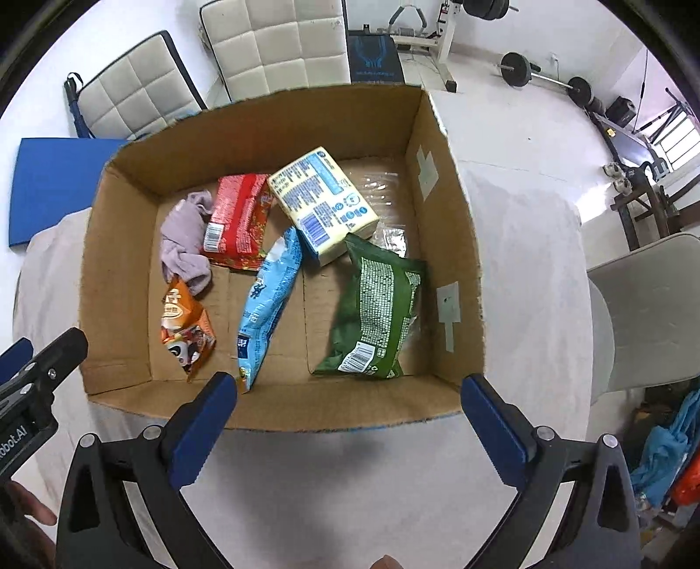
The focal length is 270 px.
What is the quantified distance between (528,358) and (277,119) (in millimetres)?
353

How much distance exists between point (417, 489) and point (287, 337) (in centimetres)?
21.2

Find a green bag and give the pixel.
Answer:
(376, 307)

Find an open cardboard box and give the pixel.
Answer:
(451, 245)

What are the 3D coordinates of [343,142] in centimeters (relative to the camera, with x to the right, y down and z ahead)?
(-0.6, -14.6, 22.3)

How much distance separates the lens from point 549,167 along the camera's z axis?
1028 mm

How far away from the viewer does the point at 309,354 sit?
0.733 ft

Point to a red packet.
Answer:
(239, 219)

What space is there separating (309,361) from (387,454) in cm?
12.5

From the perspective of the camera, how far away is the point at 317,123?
19.7 centimetres

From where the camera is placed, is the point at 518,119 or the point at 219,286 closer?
the point at 219,286

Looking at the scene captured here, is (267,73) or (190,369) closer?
(190,369)

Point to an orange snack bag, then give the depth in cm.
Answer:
(184, 326), 20.5 cm

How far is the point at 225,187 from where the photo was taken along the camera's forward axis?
219 mm

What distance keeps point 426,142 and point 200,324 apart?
0.249 metres

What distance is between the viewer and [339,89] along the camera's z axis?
0.162 m

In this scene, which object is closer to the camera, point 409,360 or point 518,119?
point 409,360

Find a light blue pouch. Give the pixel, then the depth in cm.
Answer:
[269, 302], 20.4 cm

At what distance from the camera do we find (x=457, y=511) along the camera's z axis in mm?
223

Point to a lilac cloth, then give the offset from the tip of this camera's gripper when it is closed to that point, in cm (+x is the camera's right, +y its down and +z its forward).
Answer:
[184,237], offset (-15.6, -9.4, 8.3)

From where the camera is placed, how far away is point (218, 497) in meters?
0.215

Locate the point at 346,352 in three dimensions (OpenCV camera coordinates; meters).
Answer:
(-0.003, 0.040, 0.200)

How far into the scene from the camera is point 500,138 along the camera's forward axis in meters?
1.044
